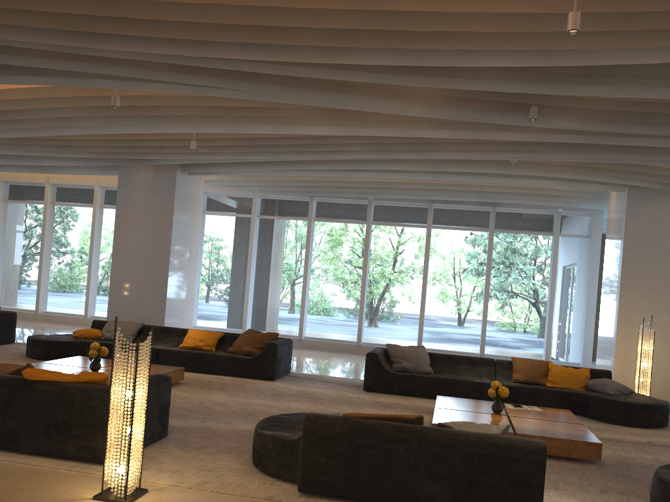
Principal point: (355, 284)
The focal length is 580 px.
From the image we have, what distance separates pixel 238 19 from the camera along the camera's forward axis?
16.2ft

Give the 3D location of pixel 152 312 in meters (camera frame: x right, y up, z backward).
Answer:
(-4.01, -0.55, -11.46)

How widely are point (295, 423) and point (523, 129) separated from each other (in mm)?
4644

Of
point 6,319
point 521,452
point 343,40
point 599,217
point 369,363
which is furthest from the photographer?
point 599,217

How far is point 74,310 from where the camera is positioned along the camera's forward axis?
48.2 feet

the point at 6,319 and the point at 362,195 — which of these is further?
the point at 362,195

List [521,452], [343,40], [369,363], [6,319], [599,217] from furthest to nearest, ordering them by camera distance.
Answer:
1. [599,217]
2. [6,319]
3. [369,363]
4. [343,40]
5. [521,452]

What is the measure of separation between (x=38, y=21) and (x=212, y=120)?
2.95 metres

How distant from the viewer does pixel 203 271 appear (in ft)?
46.3

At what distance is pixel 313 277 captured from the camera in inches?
537

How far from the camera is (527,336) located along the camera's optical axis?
42.0 ft

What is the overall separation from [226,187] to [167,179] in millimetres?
2466

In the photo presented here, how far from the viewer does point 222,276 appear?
14033 mm

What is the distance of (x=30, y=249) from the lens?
14.9 metres

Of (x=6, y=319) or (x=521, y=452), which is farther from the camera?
(x=6, y=319)

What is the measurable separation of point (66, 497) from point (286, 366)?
538 centimetres

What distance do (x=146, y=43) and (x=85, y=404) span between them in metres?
3.25

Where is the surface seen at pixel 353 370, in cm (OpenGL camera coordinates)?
(-3, -156, -1052)

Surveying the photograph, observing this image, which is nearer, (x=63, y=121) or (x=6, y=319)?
(x=63, y=121)

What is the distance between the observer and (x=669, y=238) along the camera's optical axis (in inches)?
388

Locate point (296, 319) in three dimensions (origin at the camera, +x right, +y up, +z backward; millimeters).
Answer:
(-1394, -824, -13702)

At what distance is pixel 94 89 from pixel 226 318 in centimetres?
702

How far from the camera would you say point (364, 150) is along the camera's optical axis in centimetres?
887
